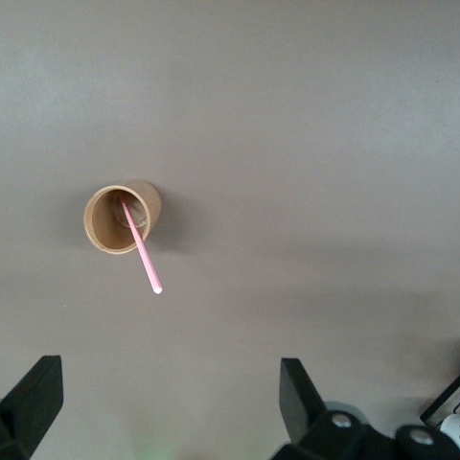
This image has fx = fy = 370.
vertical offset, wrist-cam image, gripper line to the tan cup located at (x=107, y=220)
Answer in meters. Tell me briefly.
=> Jog 0.035 metres up.
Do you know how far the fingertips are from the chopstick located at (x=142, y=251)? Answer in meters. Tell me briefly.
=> About 0.266 metres from the chopstick located at (x=142, y=251).
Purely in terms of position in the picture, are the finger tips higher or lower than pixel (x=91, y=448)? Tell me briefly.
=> In the picture, the finger tips appear higher than pixel (x=91, y=448).
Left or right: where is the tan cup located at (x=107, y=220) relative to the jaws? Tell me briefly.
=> Left, no doubt.
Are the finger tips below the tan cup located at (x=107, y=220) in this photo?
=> Yes.
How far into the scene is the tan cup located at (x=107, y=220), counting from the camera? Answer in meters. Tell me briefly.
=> Its depth is about 0.501 metres.
